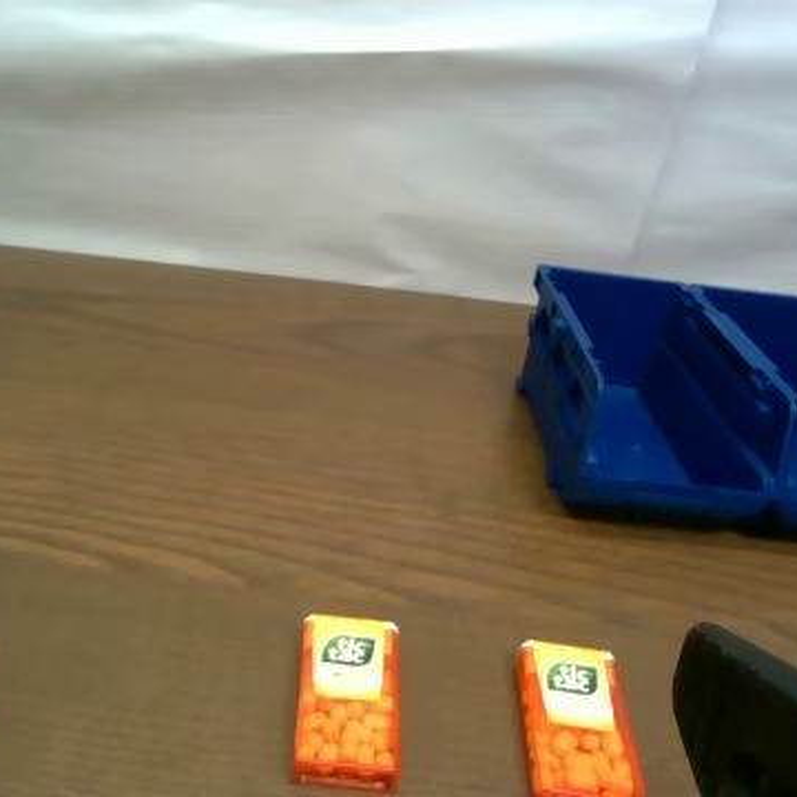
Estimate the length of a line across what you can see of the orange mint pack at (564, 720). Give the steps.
Real span ≈ 3.8 cm
Opposite edges: (526, 726), (624, 713)
Span in the image = √((624 - 526)² + (726 - 713)²) = 99 px
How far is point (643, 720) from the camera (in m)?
0.279
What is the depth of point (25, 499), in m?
0.354
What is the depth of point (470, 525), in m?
0.367
